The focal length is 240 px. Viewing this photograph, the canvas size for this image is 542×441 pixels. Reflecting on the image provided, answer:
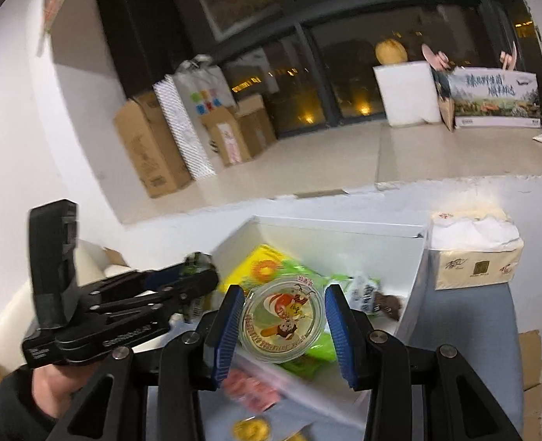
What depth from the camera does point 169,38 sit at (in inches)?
36.12

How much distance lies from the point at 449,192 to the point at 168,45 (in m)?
1.36

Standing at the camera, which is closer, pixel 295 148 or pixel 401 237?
pixel 401 237

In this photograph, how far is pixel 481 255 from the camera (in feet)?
0.69

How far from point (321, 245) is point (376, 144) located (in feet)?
1.05

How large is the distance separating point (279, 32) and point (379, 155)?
634 mm

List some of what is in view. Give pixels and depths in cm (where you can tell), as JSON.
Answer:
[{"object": "tissue box", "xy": [478, 268], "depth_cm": 22.2}, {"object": "jelly cup", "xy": [282, 321]}]

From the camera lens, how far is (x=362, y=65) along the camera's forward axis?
2.192 feet

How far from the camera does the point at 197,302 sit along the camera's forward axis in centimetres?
18.6

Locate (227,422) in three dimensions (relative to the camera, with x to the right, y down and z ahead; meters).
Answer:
(-0.059, 0.254, 0.220)

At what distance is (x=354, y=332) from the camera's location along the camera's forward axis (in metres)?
0.08

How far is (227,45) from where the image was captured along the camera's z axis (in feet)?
2.55

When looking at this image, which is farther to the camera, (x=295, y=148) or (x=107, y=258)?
(x=107, y=258)

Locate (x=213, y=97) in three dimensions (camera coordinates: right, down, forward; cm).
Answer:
(-22.9, -48.1, 83.5)

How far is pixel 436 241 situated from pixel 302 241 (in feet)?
0.66

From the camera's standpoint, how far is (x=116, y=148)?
80.7 centimetres

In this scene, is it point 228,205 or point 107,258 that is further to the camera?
point 107,258

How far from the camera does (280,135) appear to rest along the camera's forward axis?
0.95 m
